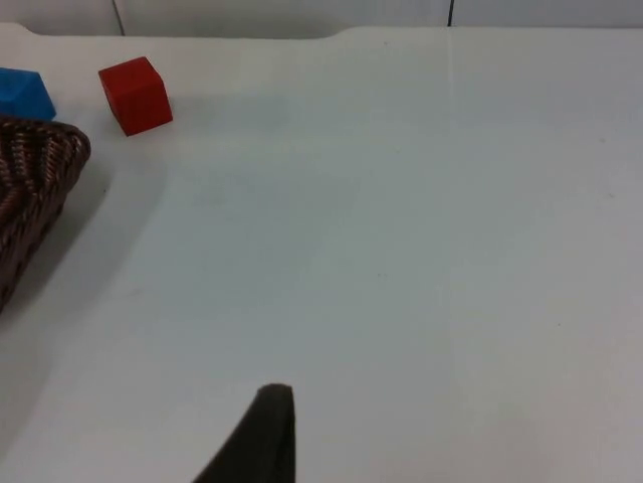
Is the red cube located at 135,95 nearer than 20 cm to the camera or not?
No.
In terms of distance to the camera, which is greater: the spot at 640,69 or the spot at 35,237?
The spot at 640,69.
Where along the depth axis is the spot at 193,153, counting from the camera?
Approx. 59.1 cm.
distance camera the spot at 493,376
Approx. 42.7 cm.
